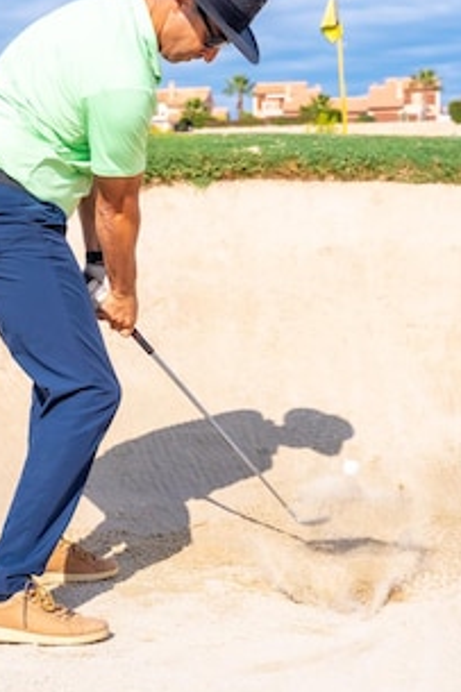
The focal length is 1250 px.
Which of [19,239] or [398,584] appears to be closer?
[19,239]

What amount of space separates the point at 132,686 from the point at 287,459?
3583 millimetres

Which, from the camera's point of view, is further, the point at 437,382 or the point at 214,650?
the point at 437,382

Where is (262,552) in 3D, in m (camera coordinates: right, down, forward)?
(0.15, 0.97, 6.01)

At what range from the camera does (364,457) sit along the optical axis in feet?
25.6

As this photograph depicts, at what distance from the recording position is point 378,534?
6.49 m

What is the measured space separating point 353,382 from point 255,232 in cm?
210

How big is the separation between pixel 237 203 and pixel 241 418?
2.96m

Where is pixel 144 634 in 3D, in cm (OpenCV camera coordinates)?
(-33, 108, 482)

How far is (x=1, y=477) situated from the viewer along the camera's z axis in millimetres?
7225

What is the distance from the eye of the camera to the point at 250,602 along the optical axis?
17.0 feet

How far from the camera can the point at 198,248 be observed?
10.1 m

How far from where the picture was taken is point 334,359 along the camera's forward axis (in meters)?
8.88

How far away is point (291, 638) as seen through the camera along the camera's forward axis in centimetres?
465

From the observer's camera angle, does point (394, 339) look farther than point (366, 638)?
Yes

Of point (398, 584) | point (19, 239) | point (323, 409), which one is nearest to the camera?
point (19, 239)

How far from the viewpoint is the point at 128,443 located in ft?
24.8

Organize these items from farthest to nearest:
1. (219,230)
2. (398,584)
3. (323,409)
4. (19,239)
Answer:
(219,230) → (323,409) → (398,584) → (19,239)

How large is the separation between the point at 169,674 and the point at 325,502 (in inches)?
110

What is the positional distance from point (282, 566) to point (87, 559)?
2.91 ft

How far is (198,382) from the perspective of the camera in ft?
28.2

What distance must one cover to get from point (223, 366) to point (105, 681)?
15.3 feet

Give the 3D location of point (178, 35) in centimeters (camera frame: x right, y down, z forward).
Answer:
(-18, -111, 438)
